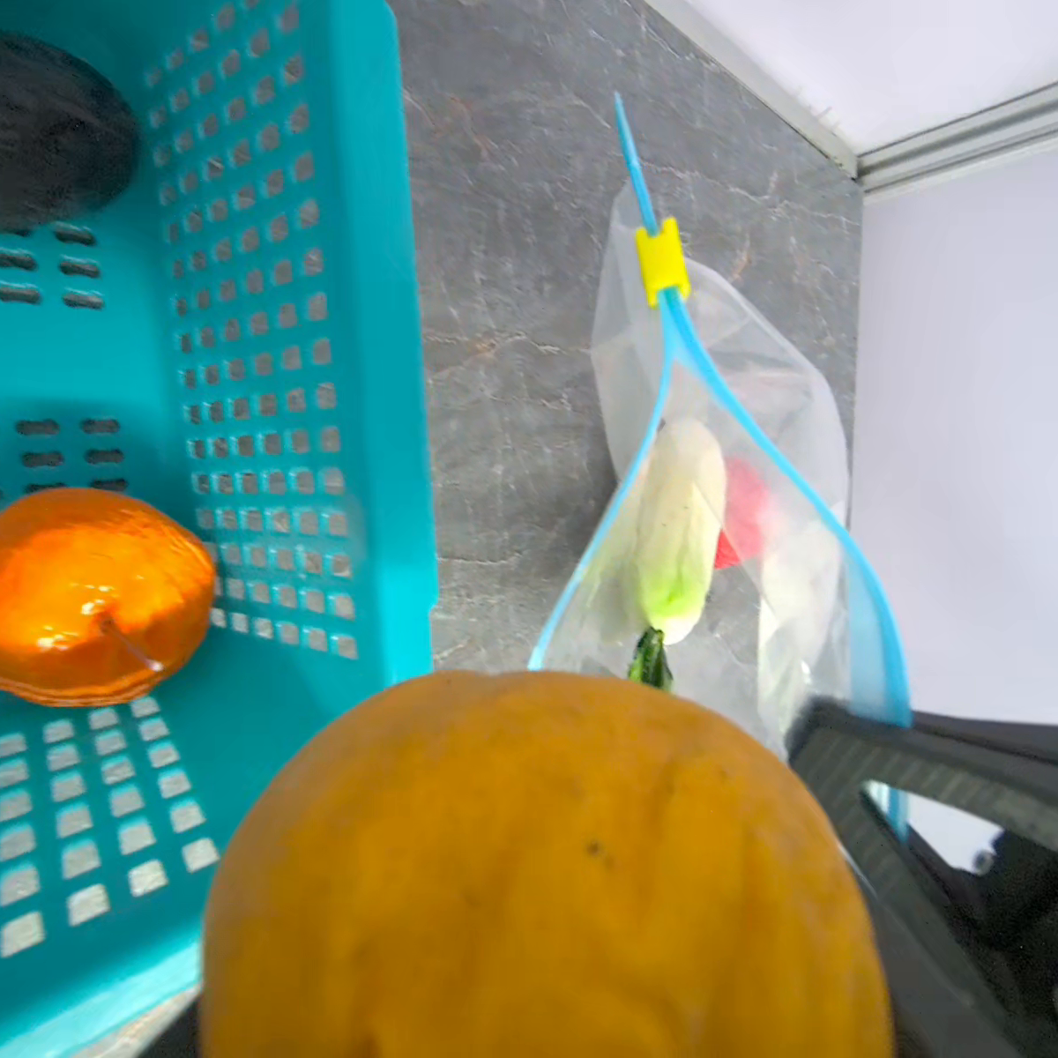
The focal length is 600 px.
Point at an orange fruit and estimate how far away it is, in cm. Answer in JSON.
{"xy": [79, 578], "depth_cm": 15.4}
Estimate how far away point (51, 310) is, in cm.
18.0
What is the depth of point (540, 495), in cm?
32.2
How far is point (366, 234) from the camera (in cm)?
14.2
